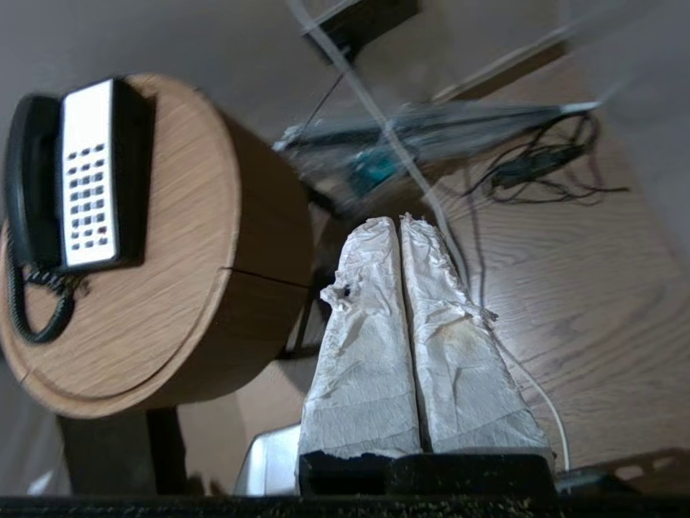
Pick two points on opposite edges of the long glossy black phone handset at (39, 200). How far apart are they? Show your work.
Actual span: about 28.1 cm
Edge pixels: (34, 95), (46, 343)
Span in the image = sqrt((46 - 34)^2 + (343 - 95)^2) = 248 px
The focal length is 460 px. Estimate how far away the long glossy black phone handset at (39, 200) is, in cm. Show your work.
Distance from the camera = focal length * actual span / span in the image = 460 * 28.1 / 248 = 52.1 cm
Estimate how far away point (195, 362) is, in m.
0.463
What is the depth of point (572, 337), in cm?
82.6
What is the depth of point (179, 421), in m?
1.162
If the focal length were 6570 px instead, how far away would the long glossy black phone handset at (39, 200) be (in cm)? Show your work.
Distance from the camera = focal length * actual span / span in the image = 6570 * 28.1 / 248 = 744.4 cm
